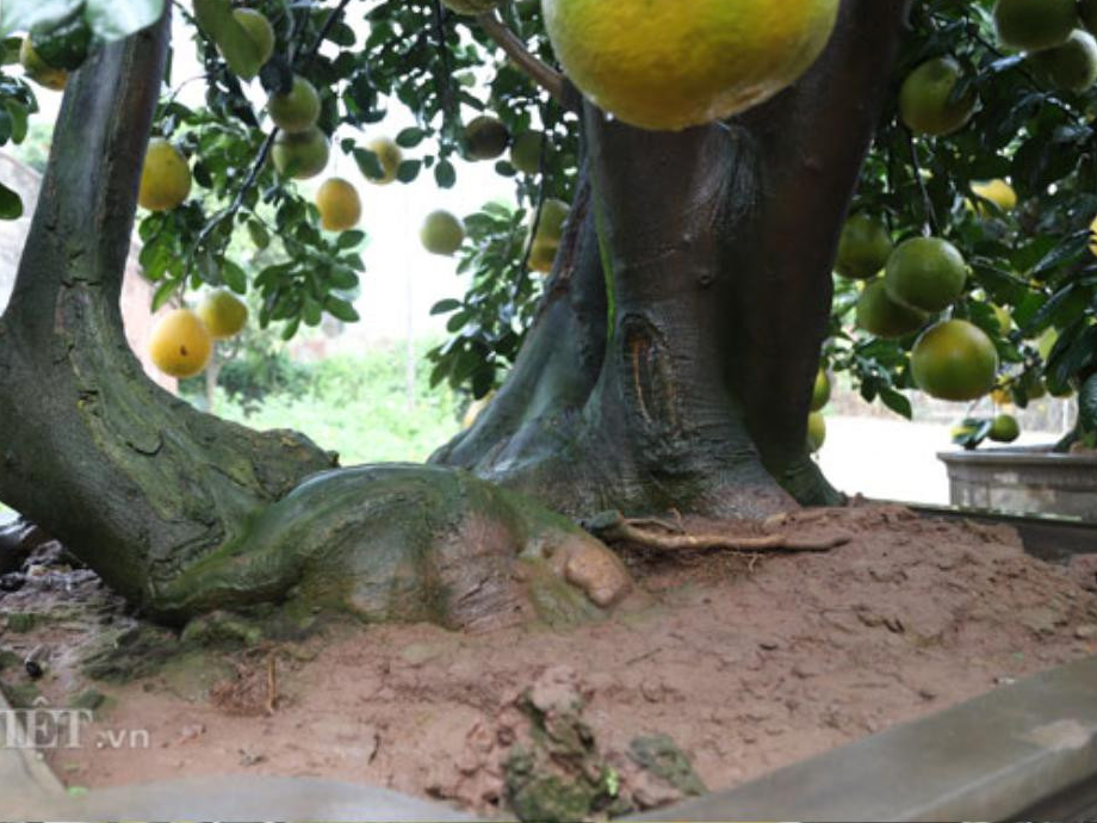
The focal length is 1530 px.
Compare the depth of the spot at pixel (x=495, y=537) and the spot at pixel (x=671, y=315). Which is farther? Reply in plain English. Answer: The spot at pixel (x=671, y=315), by depth.
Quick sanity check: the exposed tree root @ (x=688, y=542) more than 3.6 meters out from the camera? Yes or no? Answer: no
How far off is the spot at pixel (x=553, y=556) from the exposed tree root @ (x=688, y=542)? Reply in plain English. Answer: ~0.16 meters
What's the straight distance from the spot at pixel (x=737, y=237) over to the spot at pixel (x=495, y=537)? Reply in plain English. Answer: Around 0.49 meters.
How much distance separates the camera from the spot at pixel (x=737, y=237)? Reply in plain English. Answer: The camera is 1.76 meters from the spot at pixel (x=737, y=237).
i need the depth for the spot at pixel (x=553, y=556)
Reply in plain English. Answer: Estimated at 1.54 meters.
